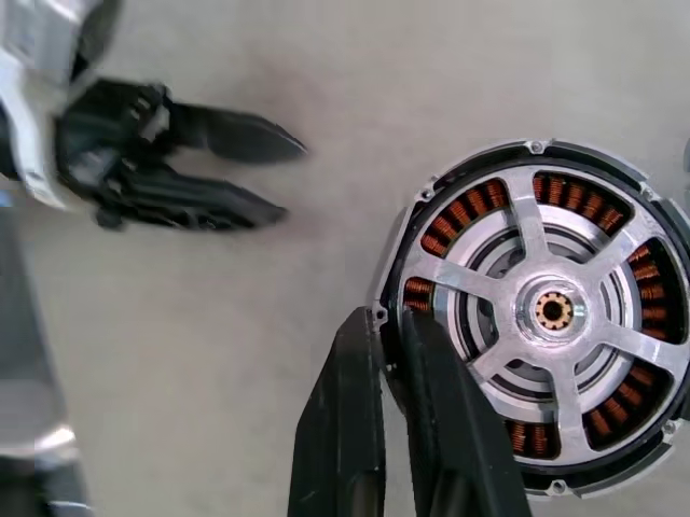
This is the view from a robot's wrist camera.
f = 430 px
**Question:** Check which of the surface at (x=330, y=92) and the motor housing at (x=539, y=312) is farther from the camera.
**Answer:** The surface at (x=330, y=92).

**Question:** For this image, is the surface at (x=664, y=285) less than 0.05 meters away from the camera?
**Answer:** No.

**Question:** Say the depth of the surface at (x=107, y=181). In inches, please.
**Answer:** 7.2 inches.

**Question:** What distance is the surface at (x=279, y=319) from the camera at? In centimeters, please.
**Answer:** 21.5 centimeters.

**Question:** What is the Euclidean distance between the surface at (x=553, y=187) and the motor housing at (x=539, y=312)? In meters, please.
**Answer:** 0.031 meters.

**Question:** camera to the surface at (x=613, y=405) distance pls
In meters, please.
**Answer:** 0.094 meters.

